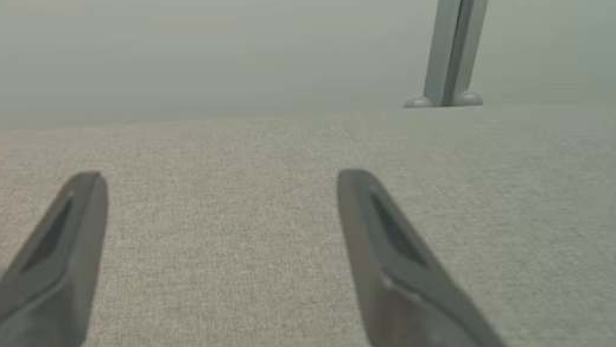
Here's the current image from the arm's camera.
- Straight-line distance, the point at [176, 300] to the point at [501, 131], in inches? Leave out the unit.
= 10.9
- Straight-line distance, the point at [434, 204] to the point at [524, 182], in inches? Leave out the unit.
= 2.6
- Straight-line distance, the point at [226, 297] to the point at [563, 58], in inches? Leave out the unit.
= 27.3
- Compare the point at [176, 300] with the point at [434, 204]: which one is closer to the camera?
= point at [176, 300]
- How far away does the point at [226, 297] sit from the point where this was shot, in inches? Leave out the unit.
= 10.7
- What is the distance between the camera and the point at [501, 131], in inches? Leave out the unit.
= 17.3
- distance camera the point at [563, 58]
Report lengths in inches. Leave out the unit.
= 32.1
- Compared with the point at [381, 294], is the point at [524, 182] closer to the camera?
= nope
